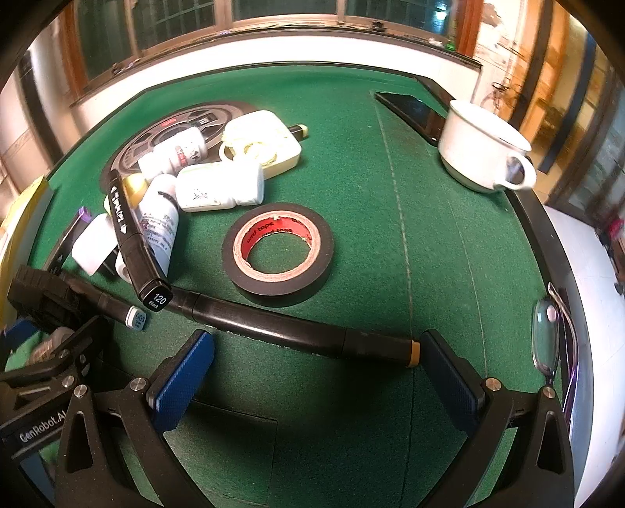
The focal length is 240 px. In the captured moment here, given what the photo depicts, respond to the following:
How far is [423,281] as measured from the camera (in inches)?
5.24

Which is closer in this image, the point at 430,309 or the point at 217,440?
the point at 217,440

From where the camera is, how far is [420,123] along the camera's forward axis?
23.8 centimetres

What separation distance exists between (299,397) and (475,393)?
75 millimetres

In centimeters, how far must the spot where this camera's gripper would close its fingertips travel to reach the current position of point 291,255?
4.6

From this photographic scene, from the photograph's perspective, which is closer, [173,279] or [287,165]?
[173,279]

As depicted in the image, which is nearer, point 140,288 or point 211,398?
point 140,288

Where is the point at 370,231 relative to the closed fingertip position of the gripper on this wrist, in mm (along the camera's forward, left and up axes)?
(23, -35, 58)

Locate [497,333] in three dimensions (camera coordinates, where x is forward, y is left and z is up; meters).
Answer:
(0.114, -0.115, -0.043)

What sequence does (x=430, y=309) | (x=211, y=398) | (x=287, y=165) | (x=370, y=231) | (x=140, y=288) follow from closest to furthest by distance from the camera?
(x=140, y=288), (x=211, y=398), (x=430, y=309), (x=370, y=231), (x=287, y=165)

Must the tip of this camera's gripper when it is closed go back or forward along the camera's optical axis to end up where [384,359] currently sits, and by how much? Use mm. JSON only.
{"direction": "back", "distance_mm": 29}

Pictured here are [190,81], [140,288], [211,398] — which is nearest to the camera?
[140,288]

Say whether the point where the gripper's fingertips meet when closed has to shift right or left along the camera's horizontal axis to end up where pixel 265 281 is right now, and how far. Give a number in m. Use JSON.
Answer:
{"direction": "left", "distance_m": 0.025}

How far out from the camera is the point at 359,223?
0.155 m

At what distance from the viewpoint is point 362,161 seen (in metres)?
0.196

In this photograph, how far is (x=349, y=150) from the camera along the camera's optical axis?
0.671 ft

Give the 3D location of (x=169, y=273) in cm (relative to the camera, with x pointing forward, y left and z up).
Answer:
(13.1, 9.1, -0.5)

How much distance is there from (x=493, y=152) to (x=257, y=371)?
0.731 ft

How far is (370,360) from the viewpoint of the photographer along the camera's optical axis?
0.101m

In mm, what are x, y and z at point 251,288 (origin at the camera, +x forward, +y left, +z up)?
(111, 30, -11)

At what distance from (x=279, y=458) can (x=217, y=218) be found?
5.89 inches

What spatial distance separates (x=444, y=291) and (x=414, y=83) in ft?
1.740

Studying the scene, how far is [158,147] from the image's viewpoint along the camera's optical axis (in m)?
0.156

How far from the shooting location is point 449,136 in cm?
17.0

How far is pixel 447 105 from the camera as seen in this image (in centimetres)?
30.4

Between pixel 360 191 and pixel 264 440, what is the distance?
17.1 cm

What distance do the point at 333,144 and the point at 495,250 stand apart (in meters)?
0.172
